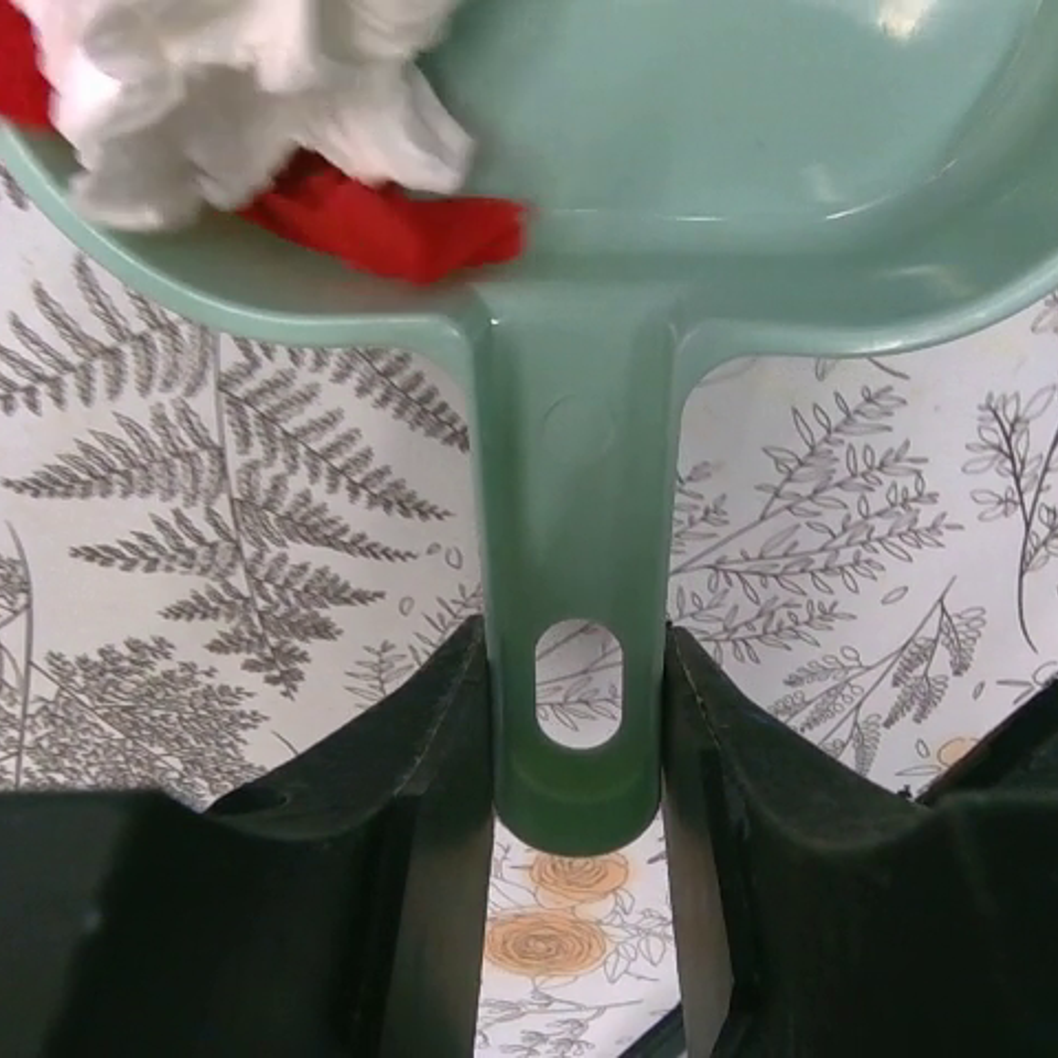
After a horizontal flip of the image, would the dustpan sit on the left side of the handle?

Yes.

If the dustpan is struck on the side facing toward the handle, which way does it get knocked from the camera's view, right or left?

Right.

